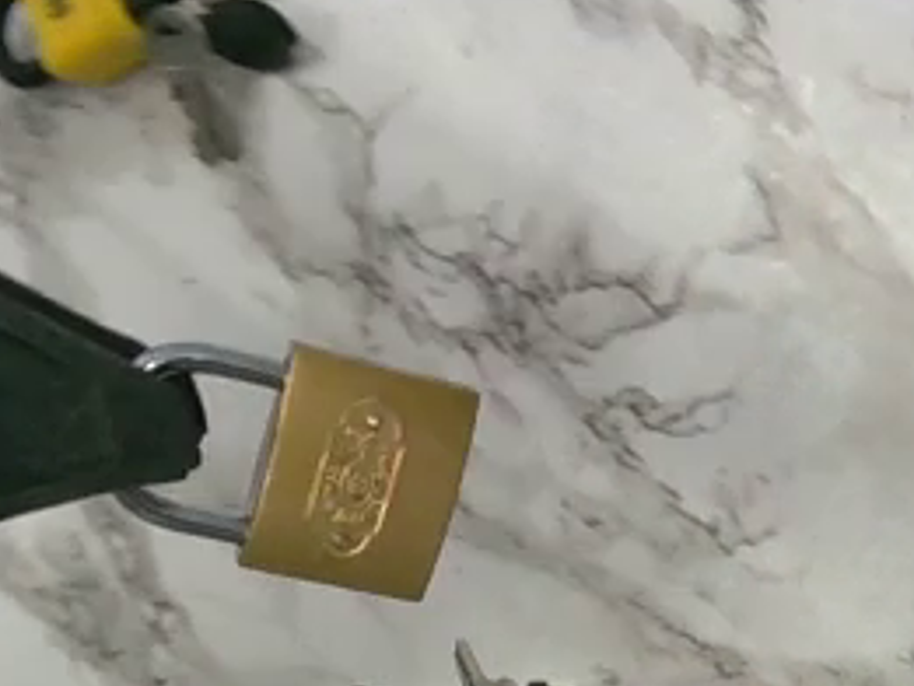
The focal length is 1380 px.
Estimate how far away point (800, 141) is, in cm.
29.9
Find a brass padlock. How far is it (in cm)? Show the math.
Location: (365, 446)
Edge pixels: (268, 572), (316, 350)
Size in the image = √((316 − 268)² + (572 − 350)²) = 227 px
True size ≈ 3.6 cm
Depth = focal length × true size ÷ size in the image = 1380 × 3.6 ÷ 227 = 21.9 cm
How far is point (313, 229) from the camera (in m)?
0.354
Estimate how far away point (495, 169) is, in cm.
33.1
